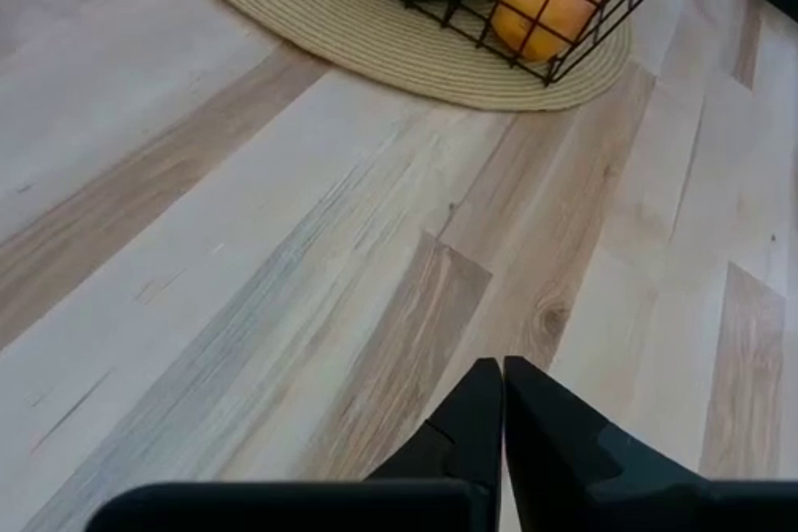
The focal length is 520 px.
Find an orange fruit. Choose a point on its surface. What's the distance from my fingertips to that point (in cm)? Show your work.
Where the fingertips would meet: at (499, 381), depth ≈ 11.0 cm
Orange fruit: at (508, 29), depth ≈ 32.5 cm
Forward = object depth - fingertip depth = 32.5 - 11.0 = 21.5 cm
Right of the fingertips ≈ 2.6 cm
Down from the fingertips ≈ -18.5 cm
Straight-line distance = sqrt(forward^2 + right^2 + down^2) = sqrt(21.5^2 + 2.6^2 + (-18.5)^2) = 28.5 cm
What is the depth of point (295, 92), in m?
0.263
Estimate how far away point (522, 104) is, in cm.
32.5
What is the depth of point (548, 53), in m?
0.338
